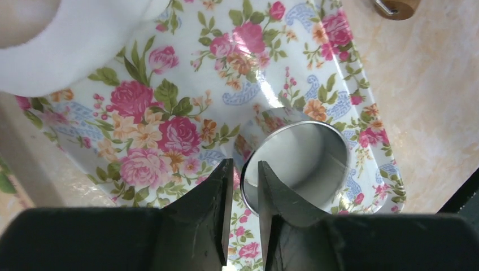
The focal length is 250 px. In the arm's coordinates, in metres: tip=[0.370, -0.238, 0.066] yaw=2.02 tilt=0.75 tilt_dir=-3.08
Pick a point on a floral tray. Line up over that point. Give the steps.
Floral tray: pixel (231, 58)
Going straight down, the gripper lands at: (224, 149)
Gap right in the image ≈ 0.006 m
Gap up in the image ≈ 0.068 m
Image right, in the arm's axes = (cos(yaw), sin(yaw)) = (cos(2.02), sin(2.02)) = (-0.434, 0.901)
Image up, in the arm's axes = (-sin(yaw), cos(yaw)) = (-0.901, -0.434)
Move = gap right × image right + gap up × image up = 0.006 × (-0.434, 0.901) + 0.068 × (-0.901, -0.434) = (-0.064, -0.024) m
New position = tip + move = (0.370, -0.238) + (-0.064, -0.024) = (0.306, -0.262) m
Length of the move = √((-0.064)² + (-0.024)²) = 0.068 m
Lined up before the move (within 0.02 m)? 0.068 ≥ 0.02, so no
